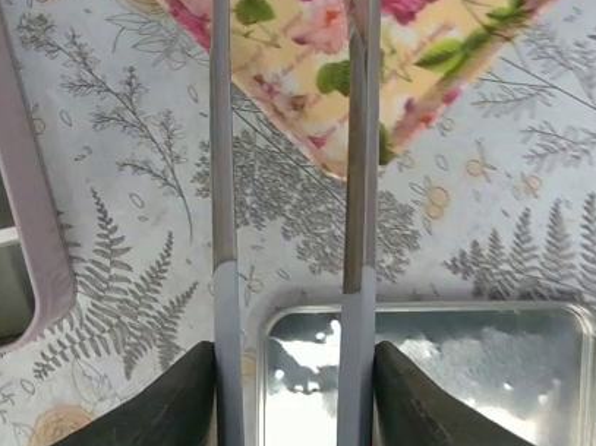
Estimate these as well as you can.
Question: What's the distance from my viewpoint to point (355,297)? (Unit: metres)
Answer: 0.134 m or so.

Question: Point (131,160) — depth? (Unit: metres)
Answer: 0.315 m, roughly.

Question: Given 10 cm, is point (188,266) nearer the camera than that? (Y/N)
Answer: N.

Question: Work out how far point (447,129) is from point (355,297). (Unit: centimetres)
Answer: Roughly 21.8 cm.

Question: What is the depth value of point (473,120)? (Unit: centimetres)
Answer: The depth is 33.3 cm.

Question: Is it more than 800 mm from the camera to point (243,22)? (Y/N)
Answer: N.

